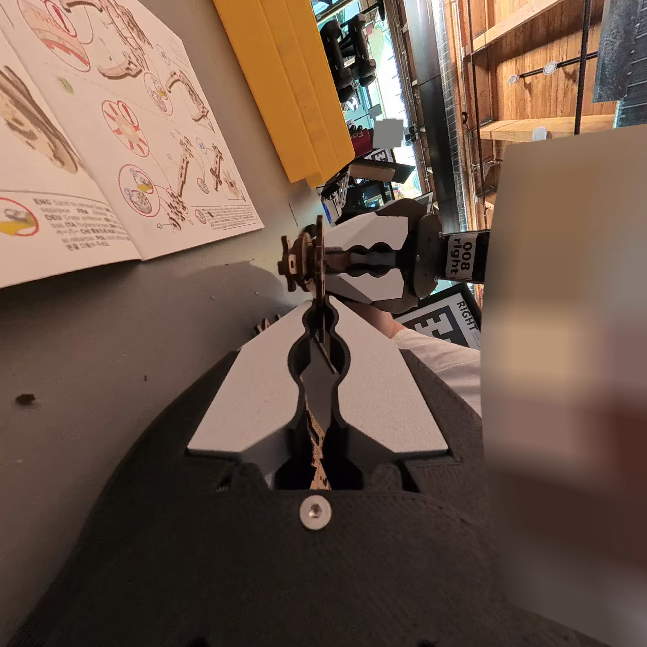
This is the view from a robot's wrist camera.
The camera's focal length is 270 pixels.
depth of the surface at x=12, y=427: 6.4 centimetres.
lens-to-surface at x=290, y=346 distance: 9.8 centimetres.
camera range to the surface at x=98, y=382: 8.4 centimetres.
